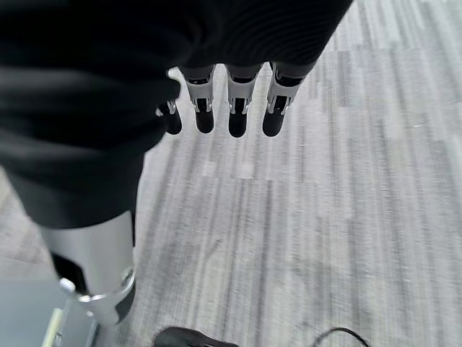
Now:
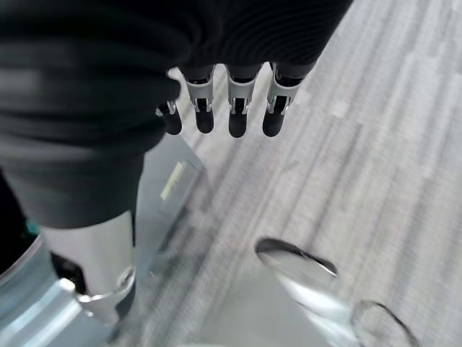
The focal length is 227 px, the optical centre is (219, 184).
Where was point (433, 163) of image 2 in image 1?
[350, 202]
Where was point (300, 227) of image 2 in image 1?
[243, 321]
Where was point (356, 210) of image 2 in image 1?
[294, 279]
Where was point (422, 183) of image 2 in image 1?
[348, 227]
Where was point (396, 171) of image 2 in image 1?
[319, 221]
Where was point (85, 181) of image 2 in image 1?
on the gripper
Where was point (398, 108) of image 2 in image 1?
[299, 155]
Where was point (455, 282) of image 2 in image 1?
[422, 331]
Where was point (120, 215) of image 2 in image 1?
on the gripper
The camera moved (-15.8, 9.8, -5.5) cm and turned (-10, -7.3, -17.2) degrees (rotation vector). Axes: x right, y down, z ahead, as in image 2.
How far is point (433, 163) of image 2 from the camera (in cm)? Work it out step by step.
In image 1: (350, 202)
Lens distortion: small
Corrected for the turn = (350, 202) rotated by (10, 7.3, 17.2) degrees = (383, 208)
Parallax in x = 383 − 433 = -50 px
Pixels from centre = 383 − 219 = 164 px
Depth = (focal length × move right − pixels from centre × move ahead) ÷ parallax = (227 × (-15.8) − 164 × (-5.5)) ÷ (-50) = (-3586.6 − (-902)) ÷ (-50) = -2684.6 ÷ (-50) = 53.7 cm
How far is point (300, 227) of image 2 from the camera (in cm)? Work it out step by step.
In image 1: (243, 321)
Lens distortion: small
Corrected for the turn = (243, 321) rotated by (10, 7.3, 17.2) degrees = (236, 278)
Parallax in x = 236 − 300 = -64 px
Pixels from centre = 236 − 219 = 17 px
Depth = (focal length × move right − pixels from centre × move ahead) ÷ parallax = (227 × (-15.8) − 17 × (-5.5)) ÷ (-64) = (-3586.6 − (-93.5)) ÷ (-64) = -3493.1 ÷ (-64) = 54.6 cm
